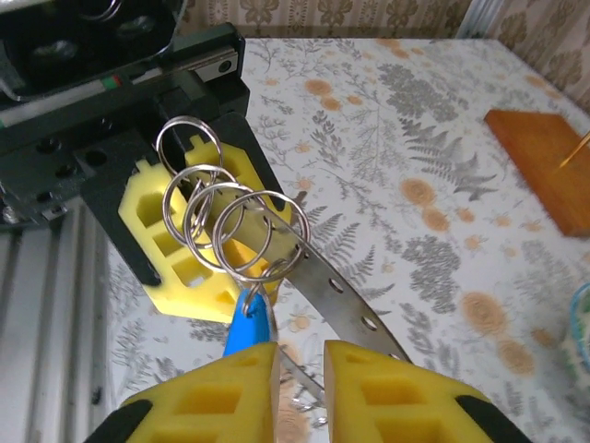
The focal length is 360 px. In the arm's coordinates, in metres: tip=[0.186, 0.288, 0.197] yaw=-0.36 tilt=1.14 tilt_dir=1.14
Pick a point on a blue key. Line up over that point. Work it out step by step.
Blue key: at (249, 327)
Spot straight below the gripper: below the image
Offset right in the image ~ -0.014 m
Offset up in the image ~ 0.012 m
Image right, in the arm's axes = (cos(yaw), sin(yaw)) = (cos(-0.36), sin(-0.36)) = (0.936, -0.352)
Image up, in the arm's axes = (-sin(yaw), cos(yaw)) = (0.352, 0.936)
Move = offset right * image right + offset up * image up = -0.014 * (0.936, -0.352) + 0.012 * (0.352, 0.936) = (-0.009, 0.016) m
New position = tip + move = (0.186, 0.288) + (-0.009, 0.016) = (0.177, 0.304) m
Distance to move = sqrt((-0.009)**2 + 0.016**2) = 0.018 m
Lined up before moving (within 0.02 m)? 0.018 < 0.02, so yes
